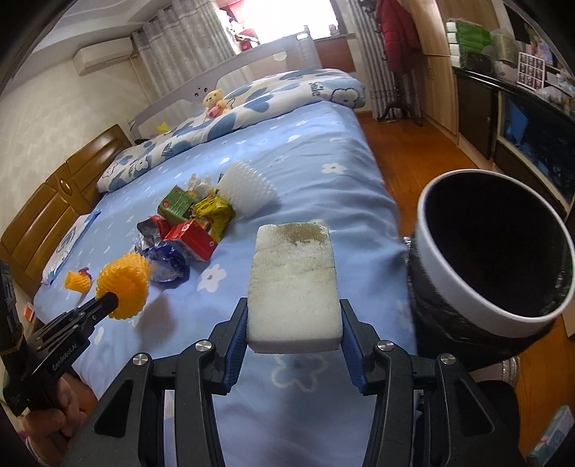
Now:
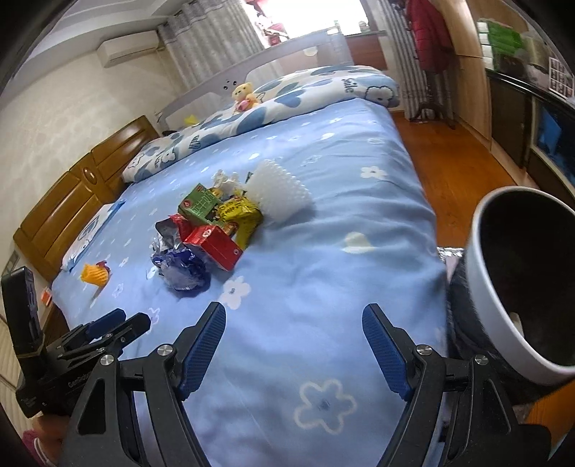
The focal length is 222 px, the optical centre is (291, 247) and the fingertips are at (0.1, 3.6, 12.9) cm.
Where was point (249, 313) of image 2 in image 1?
[227, 294]
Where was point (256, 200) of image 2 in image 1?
[227, 197]
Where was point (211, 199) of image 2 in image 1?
[187, 199]
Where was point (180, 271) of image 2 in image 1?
[162, 265]
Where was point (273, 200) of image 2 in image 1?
[243, 196]
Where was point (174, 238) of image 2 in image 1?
[154, 237]
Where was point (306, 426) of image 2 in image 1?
[282, 386]
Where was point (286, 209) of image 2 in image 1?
[254, 204]
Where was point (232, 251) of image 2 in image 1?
[208, 243]
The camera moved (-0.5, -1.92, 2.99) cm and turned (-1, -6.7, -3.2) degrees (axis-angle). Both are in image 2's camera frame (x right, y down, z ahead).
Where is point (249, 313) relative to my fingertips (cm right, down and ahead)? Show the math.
In image 1: (227, 294)
Lens distortion: small
With the camera's turn undone = (227, 294) rotated by (1, 6.7, 3.2) degrees = (252, 286)
Parallax in y = 286 - 313 = -27 px
Pixels from centre = 286 - 247 = 39 px
Depth = (focal length * move down - pixels from centre * move ahead) / parallax = (222 * (-1.92) - 39 * 2.99) / (-27) = (-426.24 - 116.61) / (-27) = -542.85 / (-27) = 20.1 cm
Right of the camera: about -3.9 cm
Down from the camera: about 6.2 cm
From the fingertips = (right, down, depth) - fingertips = (-3.9, 6.2, 20.1) - (0.1, 3.6, 12.9) = (-4.0, 2.6, 7.2) cm
Would closing now pinch that exact spot? no
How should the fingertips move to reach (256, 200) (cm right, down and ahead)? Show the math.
In image 1: (227, 197)
Lens distortion: small
With the camera's turn undone = (227, 197) rotated by (1, 6.7, 3.2) degrees = (257, 192)
Parallax in y = 192 - 200 = -8 px, too small to triangulate
Estimated depth: about 25.8 cm
Right of the camera: about -4.2 cm
Down from the camera: about -5.6 cm
From the fingertips = (right, down, depth) - fingertips = (-4.2, -5.6, 25.8) - (0.1, 3.6, 12.9) = (-4.3, -9.2, 12.9) cm
Would closing now pinch that exact spot? no
